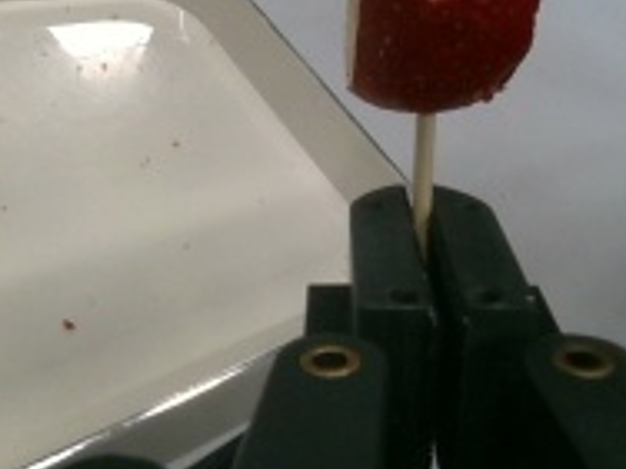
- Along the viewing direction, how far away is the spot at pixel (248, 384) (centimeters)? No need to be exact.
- 17 centimeters.
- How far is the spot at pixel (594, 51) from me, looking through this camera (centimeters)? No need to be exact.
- 35 centimeters.
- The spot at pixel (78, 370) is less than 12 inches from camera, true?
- Yep.
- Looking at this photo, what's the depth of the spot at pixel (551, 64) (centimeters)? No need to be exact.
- 33 centimeters.
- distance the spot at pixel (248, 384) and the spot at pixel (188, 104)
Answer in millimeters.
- 91 millimeters.
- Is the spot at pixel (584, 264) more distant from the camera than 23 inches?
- Nope.
